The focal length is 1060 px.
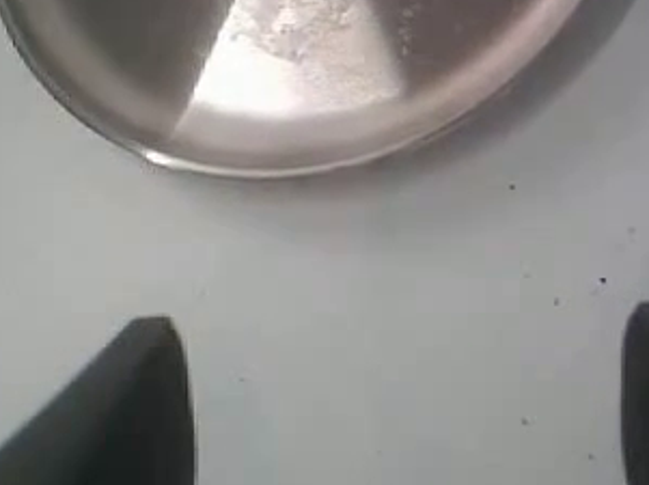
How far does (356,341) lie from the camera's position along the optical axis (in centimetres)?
36.0

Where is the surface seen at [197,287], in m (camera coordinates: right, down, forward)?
(-0.045, 0.016, 0.380)

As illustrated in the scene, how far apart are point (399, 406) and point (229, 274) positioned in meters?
0.076

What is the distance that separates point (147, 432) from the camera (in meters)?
0.107

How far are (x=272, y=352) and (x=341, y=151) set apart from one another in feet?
0.236

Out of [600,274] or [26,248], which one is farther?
[26,248]

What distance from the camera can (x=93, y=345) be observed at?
0.387 metres

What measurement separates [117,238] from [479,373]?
141mm

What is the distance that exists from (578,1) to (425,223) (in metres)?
0.092

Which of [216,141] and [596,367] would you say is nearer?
[596,367]

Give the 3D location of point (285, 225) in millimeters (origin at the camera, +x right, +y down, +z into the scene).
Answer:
(-14, -6, 375)

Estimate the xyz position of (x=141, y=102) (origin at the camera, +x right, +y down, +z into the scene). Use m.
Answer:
(-0.068, -0.052, 0.396)

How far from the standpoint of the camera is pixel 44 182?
0.407m

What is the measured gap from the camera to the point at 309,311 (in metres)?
0.366

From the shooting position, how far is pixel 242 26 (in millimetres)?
394

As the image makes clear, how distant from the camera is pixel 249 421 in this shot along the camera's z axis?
365mm

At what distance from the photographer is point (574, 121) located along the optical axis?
0.351m

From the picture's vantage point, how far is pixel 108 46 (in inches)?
16.01

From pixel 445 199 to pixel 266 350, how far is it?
0.261 feet

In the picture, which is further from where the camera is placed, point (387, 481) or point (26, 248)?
point (26, 248)

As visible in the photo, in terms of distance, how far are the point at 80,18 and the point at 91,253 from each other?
0.304 ft
